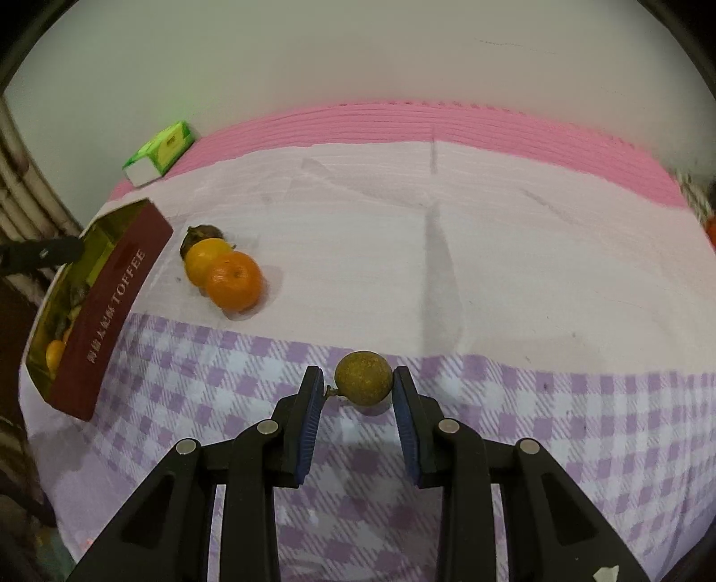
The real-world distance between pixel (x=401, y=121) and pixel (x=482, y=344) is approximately 29.8 centimetres.
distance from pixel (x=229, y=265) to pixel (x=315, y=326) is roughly 6.6 centimetres
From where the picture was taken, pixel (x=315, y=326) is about 16.1 centimetres away.
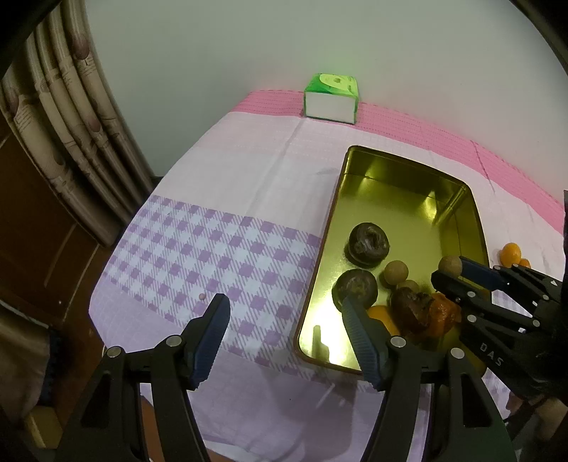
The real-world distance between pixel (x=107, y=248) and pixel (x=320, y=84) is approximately 115.2 centimetres.
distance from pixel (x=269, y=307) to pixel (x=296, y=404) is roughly 9.2 centimetres
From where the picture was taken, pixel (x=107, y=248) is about 84.7 centimetres away.
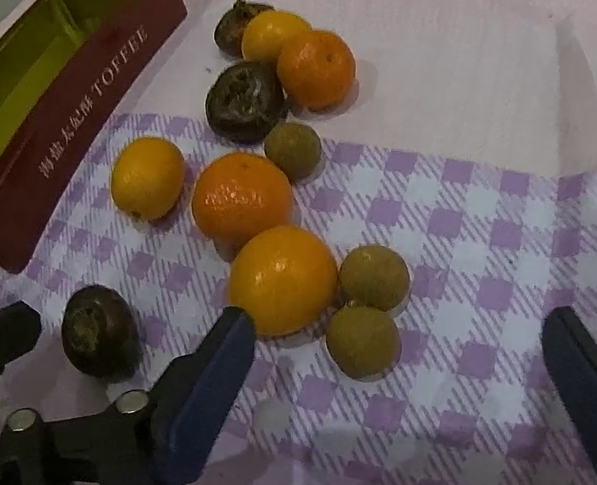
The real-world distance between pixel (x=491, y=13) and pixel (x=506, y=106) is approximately 8.0 centimetres.
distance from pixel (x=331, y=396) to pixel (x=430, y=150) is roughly 11.1 centimetres
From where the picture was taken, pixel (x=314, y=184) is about 18.7 centimetres away.
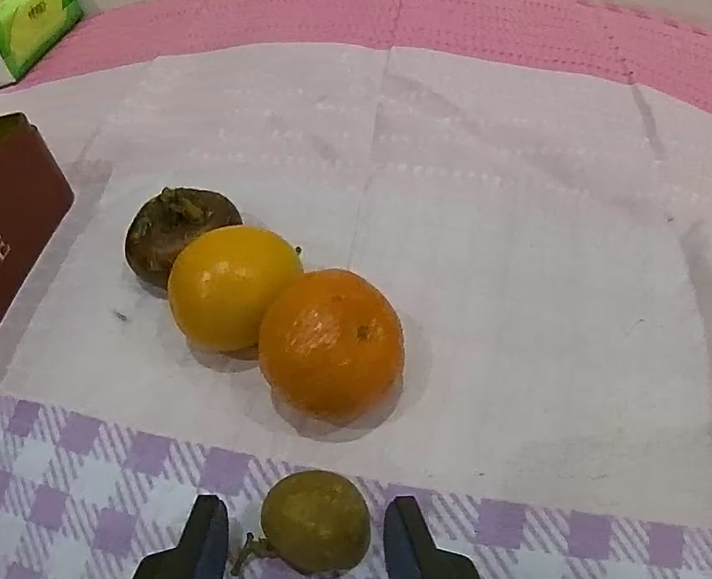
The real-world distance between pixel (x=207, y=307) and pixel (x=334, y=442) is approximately 5.1 centimetres.
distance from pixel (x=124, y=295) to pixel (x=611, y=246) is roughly 17.7 centimetres
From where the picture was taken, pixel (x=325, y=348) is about 12.1 centimetres away.
